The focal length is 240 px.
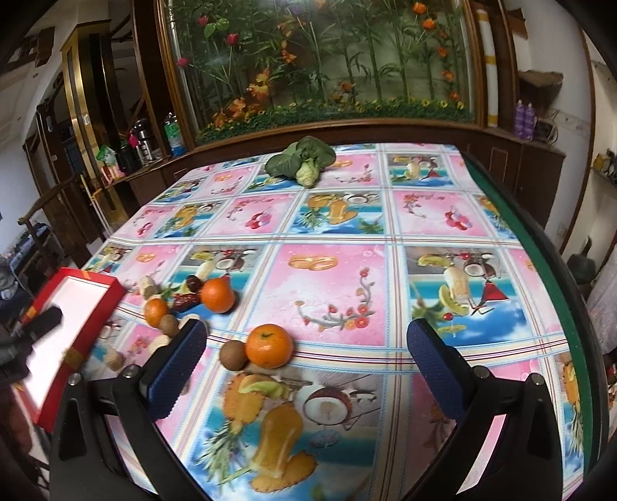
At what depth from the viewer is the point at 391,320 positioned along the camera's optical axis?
184mm

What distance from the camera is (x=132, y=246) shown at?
1.245 feet

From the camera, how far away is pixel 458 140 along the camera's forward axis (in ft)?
3.11

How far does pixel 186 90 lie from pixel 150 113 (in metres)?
0.32

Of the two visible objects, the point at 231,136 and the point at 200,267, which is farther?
the point at 231,136

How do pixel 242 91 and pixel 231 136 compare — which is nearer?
pixel 242 91

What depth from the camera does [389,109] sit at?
1.03 meters

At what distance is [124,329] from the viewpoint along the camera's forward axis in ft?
0.71

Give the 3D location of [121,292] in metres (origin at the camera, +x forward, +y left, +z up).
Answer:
(0.261, 0.265, -0.055)

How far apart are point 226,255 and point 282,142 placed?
3.570 ft

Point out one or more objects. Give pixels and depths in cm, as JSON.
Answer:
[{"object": "leafy green vegetable", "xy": [300, 160], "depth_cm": 40.5}, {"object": "brown kiwi", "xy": [232, 355], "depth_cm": 16.3}]

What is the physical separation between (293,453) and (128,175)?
6.531 feet

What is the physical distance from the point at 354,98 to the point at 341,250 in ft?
3.81

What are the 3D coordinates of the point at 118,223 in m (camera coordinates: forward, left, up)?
(1.753, 1.805, 0.298)

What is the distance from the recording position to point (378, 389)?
0.14m

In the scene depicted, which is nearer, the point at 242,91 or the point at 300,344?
the point at 300,344

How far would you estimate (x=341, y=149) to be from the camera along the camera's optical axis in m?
0.50

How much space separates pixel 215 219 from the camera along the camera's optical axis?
1.270 ft
